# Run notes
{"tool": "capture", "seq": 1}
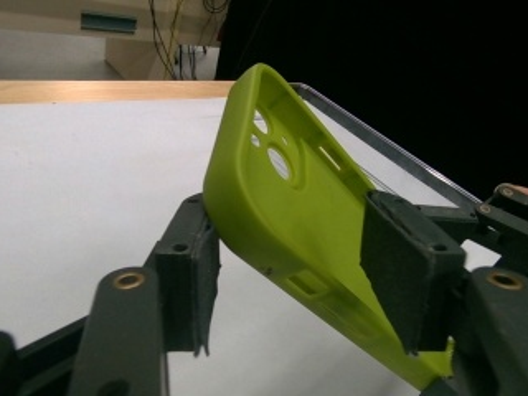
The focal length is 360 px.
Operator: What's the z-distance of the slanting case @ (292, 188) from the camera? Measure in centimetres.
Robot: Around 12.6 centimeters
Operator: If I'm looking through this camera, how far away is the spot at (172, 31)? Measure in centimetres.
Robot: Around 151.8 centimeters
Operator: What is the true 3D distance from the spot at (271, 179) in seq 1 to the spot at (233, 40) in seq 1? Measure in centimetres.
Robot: Around 147.9 centimeters
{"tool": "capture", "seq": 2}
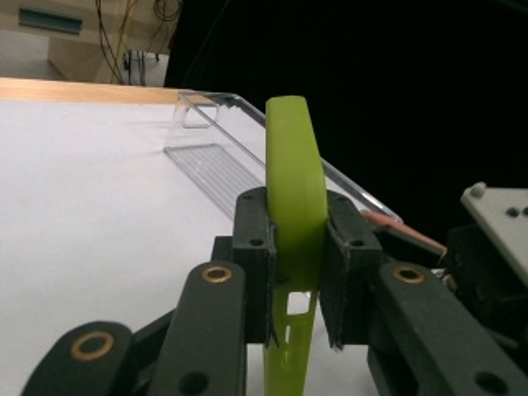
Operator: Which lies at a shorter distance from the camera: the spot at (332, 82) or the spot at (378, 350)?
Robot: The spot at (378, 350)
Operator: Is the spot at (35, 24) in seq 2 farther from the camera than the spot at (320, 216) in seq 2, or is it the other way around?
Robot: The spot at (35, 24) in seq 2
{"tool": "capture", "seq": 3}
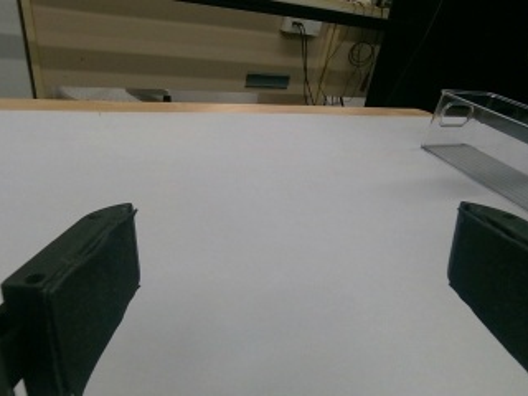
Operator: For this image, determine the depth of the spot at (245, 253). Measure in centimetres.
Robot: Around 22.7 centimeters
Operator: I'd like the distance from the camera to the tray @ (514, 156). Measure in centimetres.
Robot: Around 36.8 centimeters
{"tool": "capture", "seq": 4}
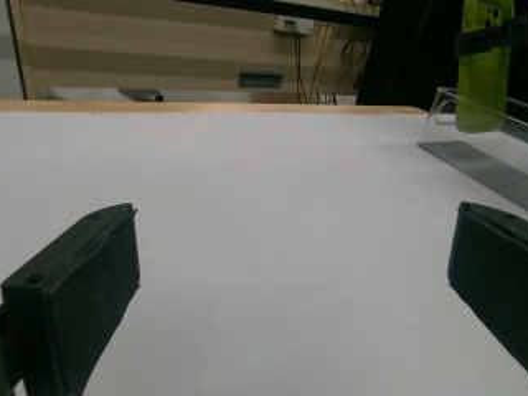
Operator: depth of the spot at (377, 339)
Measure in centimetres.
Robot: Around 18.6 centimeters
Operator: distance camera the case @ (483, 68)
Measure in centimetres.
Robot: Around 39.7 centimeters
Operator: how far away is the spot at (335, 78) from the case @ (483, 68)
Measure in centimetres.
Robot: Around 140.6 centimeters
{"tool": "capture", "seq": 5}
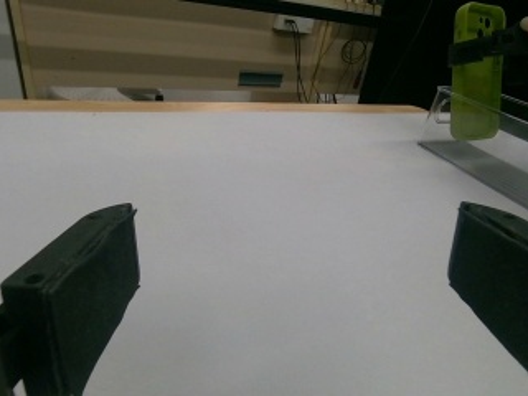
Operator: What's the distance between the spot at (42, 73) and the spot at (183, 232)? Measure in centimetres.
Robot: Around 130.9 centimeters
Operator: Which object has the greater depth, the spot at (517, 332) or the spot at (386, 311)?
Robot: The spot at (386, 311)
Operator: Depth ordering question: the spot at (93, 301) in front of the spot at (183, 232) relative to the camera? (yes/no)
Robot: Yes
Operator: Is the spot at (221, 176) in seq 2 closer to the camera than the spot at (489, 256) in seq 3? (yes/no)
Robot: No
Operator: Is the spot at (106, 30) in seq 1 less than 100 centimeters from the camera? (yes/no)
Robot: No
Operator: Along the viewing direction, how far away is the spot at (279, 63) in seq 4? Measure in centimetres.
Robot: Around 157.0 centimeters
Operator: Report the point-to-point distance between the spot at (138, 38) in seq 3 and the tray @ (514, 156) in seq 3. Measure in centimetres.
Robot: Around 127.9 centimeters
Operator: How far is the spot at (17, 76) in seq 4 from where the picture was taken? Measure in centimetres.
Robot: Around 117.0 centimeters
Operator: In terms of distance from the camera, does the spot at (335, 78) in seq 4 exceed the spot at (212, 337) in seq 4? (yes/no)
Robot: Yes
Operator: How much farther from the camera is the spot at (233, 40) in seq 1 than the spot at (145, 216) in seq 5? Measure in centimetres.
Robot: 120.9 centimeters
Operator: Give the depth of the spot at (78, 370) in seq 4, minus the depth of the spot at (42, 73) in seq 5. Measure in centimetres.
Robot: -115.6 centimeters
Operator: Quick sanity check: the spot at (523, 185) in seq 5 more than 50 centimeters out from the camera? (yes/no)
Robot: No
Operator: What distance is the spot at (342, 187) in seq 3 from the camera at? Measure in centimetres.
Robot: Around 32.9 centimeters
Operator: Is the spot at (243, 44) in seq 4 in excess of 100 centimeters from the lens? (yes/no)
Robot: Yes
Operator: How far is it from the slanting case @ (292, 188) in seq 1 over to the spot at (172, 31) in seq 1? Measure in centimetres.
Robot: Around 161.5 centimeters
